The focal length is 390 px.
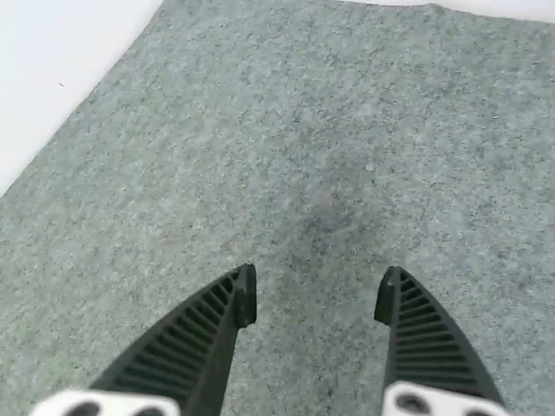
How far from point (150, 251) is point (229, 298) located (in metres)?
0.203

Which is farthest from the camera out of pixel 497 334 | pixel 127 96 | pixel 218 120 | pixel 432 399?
pixel 127 96

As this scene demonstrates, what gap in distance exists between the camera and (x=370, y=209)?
261 millimetres

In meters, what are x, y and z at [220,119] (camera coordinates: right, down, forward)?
(-0.057, -0.077, 0.337)

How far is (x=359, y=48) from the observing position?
1.071ft

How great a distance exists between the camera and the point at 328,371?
0.226 metres

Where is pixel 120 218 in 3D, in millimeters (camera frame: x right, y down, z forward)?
(-136, 9, 321)

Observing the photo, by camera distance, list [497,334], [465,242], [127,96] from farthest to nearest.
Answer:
[127,96] → [465,242] → [497,334]

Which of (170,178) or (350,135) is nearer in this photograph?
(350,135)

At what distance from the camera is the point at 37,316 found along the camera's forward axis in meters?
0.302

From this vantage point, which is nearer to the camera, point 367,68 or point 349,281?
point 349,281

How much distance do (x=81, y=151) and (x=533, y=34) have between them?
39.0 centimetres

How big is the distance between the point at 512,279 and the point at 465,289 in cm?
2.6

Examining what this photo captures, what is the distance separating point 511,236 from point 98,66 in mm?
411

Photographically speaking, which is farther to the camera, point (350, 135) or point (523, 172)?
point (350, 135)

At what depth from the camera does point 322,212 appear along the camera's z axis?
0.885 ft

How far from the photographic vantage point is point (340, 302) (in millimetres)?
240

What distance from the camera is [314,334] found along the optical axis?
0.236 m

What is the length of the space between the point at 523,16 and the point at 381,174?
16.6 cm

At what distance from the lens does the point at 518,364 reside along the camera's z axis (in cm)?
20.2

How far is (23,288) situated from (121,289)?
96mm

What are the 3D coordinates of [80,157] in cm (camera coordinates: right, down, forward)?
(-19.4, -4.8, 36.8)

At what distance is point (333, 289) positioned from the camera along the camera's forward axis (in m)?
0.245
